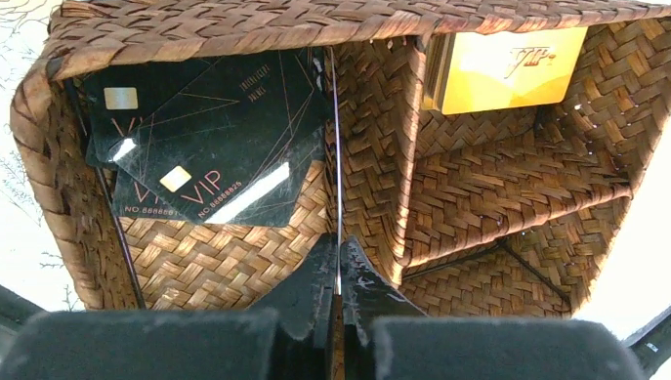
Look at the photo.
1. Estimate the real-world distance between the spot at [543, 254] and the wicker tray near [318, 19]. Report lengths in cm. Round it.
Around 25 cm, point to point.
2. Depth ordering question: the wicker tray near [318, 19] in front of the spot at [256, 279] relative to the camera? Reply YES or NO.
YES
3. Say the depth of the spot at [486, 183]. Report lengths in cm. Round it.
Looks like 23 cm.
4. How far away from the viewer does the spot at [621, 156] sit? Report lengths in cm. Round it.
About 23 cm from the camera.
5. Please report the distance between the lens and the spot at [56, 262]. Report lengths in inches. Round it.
That's 8 in.
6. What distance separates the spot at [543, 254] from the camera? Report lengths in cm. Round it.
That's 29 cm.
